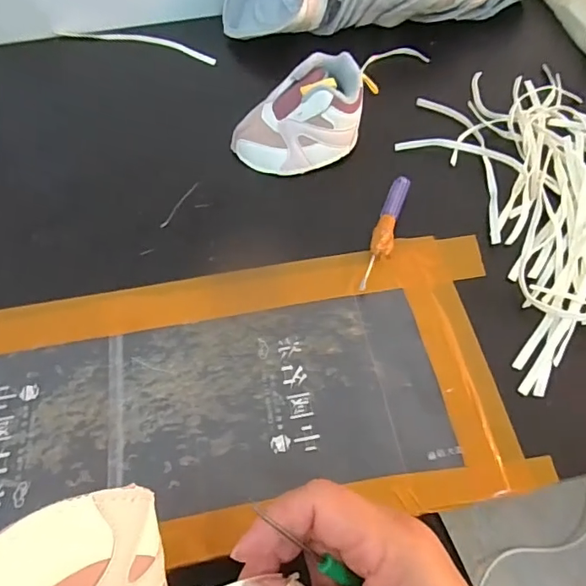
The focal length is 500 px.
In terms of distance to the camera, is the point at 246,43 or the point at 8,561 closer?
the point at 8,561

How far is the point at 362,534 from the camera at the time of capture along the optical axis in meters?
0.209

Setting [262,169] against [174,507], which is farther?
[262,169]

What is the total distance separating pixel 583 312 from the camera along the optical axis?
0.377 m

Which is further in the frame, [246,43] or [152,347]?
[246,43]

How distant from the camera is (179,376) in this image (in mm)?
368

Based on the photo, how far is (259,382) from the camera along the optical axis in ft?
1.193

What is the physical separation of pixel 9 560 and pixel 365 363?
25.5 cm

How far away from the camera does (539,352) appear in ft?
1.208

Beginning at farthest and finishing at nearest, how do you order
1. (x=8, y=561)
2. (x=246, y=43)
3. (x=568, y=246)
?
(x=246, y=43), (x=568, y=246), (x=8, y=561)

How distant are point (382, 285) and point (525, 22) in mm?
424

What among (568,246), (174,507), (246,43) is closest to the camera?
(174,507)

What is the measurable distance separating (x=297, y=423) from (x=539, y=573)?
2.875ft

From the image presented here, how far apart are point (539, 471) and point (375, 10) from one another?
49.6 cm

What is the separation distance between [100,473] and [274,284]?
18.5 centimetres

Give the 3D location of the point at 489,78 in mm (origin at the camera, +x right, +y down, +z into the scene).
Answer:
(211, -231, 538)

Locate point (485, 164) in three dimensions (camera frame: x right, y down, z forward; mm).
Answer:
(180, -120, 468)

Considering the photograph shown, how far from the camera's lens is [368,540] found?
0.207 m

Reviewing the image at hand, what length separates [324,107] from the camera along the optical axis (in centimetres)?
44.3

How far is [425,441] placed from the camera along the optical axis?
0.339 m

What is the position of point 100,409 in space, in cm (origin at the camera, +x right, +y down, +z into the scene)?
(-13.8, 8.3, 35.7)

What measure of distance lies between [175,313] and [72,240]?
0.139 metres

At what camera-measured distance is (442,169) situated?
47.4cm
